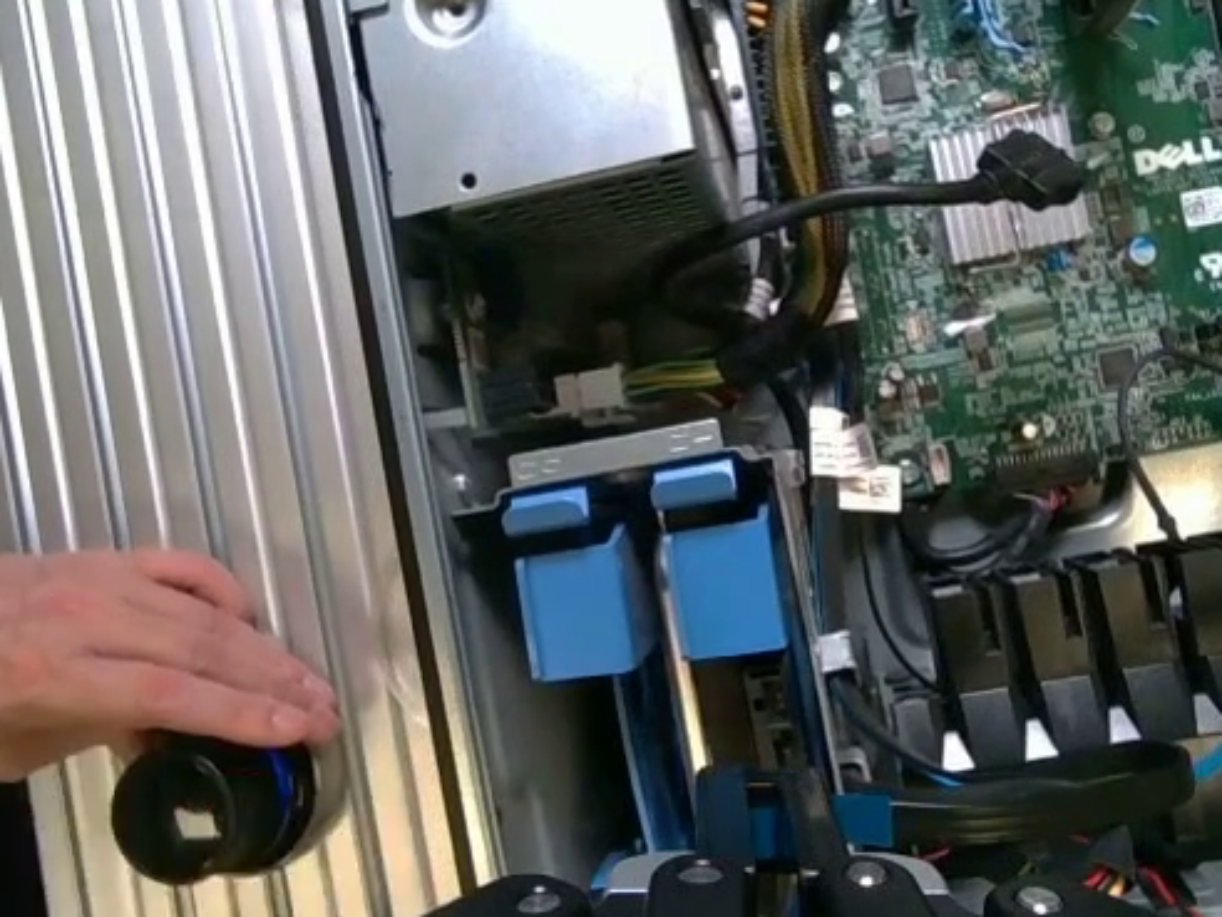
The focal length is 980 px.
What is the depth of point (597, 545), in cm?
20.1
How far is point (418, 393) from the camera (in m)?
0.20
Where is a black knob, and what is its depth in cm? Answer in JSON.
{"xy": [202, 808], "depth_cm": 33.3}
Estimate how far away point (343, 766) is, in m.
0.38
